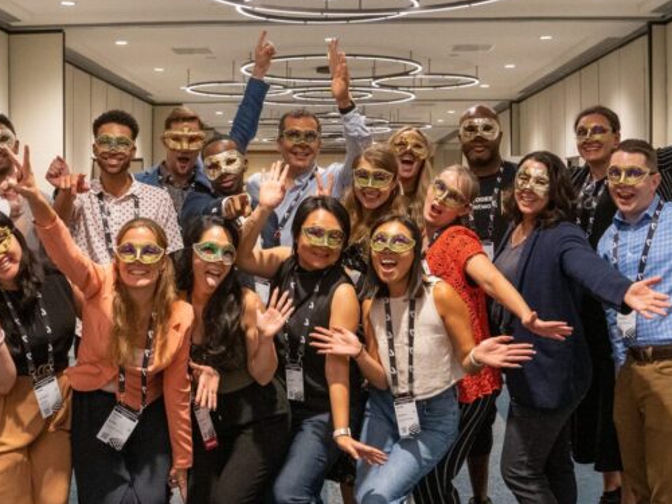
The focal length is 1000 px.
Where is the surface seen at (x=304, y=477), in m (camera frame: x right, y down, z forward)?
(-0.11, 0.78, 3.48)

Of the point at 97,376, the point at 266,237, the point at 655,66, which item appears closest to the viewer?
the point at 97,376

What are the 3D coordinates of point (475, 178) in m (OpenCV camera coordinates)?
(0.57, -0.30, 4.13)

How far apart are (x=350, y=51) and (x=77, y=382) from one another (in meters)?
12.1

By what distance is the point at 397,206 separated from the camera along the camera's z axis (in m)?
3.91

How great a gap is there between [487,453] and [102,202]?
1950 millimetres

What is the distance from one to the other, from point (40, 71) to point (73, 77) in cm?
243

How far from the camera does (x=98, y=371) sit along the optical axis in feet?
11.0

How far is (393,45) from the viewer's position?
14.6m

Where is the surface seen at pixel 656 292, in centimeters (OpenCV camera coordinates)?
(105, 13, 335)

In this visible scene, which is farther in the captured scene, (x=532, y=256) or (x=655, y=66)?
(x=655, y=66)

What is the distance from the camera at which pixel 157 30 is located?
514 inches

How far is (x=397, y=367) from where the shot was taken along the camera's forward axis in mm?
3481

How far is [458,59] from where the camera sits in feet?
52.4

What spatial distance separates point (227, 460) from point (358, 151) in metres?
1.69

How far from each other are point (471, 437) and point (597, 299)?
0.70 meters

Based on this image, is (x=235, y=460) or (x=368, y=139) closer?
(x=235, y=460)

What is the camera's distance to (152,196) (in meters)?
4.02

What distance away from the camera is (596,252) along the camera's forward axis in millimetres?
3831

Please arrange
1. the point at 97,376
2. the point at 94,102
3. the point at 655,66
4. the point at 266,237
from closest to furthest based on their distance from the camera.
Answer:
1. the point at 97,376
2. the point at 266,237
3. the point at 655,66
4. the point at 94,102

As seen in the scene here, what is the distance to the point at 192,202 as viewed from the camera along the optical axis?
4241 millimetres

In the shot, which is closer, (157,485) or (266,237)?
(157,485)

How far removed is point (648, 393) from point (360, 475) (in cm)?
105
